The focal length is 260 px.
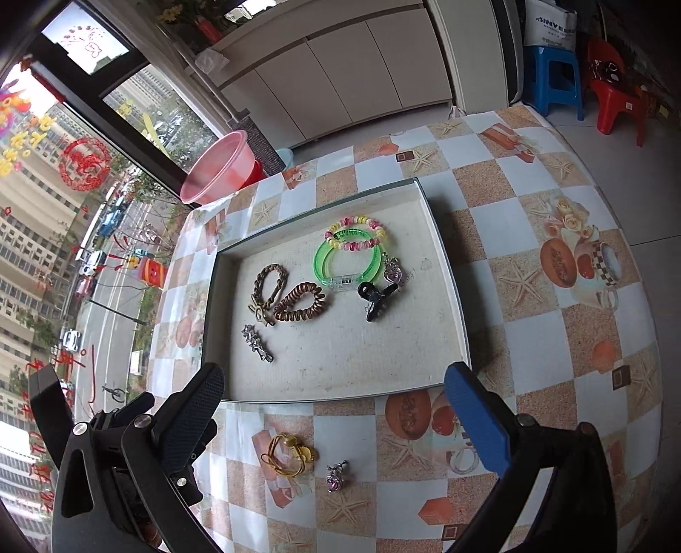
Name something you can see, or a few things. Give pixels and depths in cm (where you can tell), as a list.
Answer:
- yellow hair tie (286, 455)
- tray (443, 272)
- small charm (336, 477): 19.7 cm

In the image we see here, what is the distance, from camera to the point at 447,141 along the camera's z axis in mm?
300

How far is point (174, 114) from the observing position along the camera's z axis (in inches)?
38.46

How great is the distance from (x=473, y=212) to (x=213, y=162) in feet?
3.914

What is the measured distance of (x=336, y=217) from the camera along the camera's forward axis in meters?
0.311

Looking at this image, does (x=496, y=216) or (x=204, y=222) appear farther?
(x=204, y=222)

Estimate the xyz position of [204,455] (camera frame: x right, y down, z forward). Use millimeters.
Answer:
(-175, 225, 273)

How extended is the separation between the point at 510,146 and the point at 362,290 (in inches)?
11.12

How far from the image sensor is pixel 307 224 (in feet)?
1.054

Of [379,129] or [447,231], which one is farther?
[379,129]

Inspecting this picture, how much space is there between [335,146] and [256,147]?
0.432 metres

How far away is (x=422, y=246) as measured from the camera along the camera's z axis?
0.850 ft

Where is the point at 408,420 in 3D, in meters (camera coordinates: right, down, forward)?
(0.066, 0.113, 0.203)

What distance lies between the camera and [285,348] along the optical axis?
0.922 feet

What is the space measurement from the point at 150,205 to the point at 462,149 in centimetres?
117.5

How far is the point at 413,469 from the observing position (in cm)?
18.2

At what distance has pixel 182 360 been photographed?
0.347 m

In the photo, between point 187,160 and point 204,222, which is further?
point 187,160
